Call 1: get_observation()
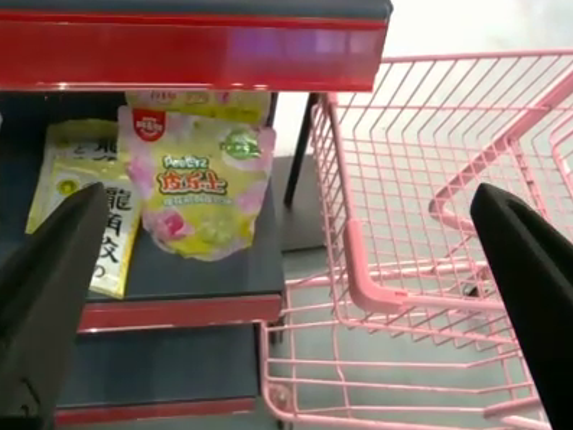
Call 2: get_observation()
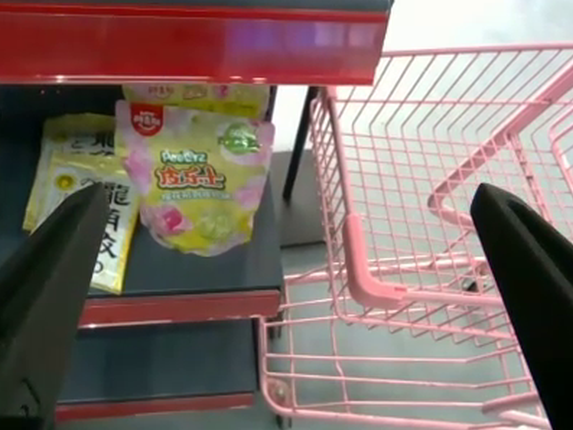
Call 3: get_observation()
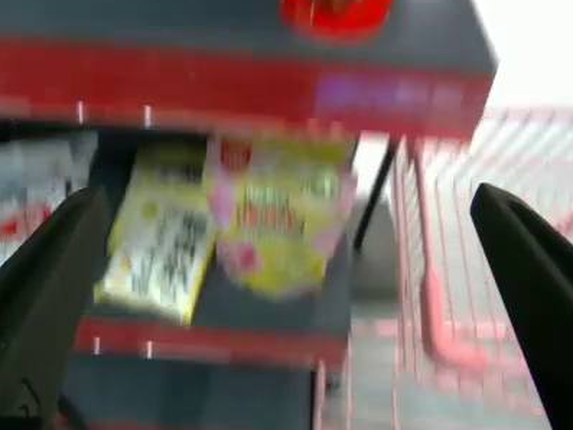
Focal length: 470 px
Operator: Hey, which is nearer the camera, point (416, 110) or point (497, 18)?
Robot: Point (416, 110)
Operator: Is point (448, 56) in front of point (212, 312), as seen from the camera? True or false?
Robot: True
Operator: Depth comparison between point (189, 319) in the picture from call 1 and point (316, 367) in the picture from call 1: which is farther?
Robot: Point (316, 367) in the picture from call 1
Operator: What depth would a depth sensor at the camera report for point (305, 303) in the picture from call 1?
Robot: About 112.9 centimeters
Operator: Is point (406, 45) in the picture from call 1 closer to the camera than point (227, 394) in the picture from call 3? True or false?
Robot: False
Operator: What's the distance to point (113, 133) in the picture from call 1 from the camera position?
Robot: About 67.5 centimeters
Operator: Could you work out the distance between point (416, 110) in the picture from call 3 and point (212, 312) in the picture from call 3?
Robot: About 40.7 centimeters
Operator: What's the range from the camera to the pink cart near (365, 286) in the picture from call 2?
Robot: About 39.6 centimeters
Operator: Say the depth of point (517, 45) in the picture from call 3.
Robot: About 194.4 centimeters
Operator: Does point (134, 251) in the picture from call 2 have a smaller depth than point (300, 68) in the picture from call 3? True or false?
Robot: False
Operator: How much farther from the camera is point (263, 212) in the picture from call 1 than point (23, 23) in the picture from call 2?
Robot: 44.3 centimeters
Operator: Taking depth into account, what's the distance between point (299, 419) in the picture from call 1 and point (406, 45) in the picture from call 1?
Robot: About 140.8 centimeters
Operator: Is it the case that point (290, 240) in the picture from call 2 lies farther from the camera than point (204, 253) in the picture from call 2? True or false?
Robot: True
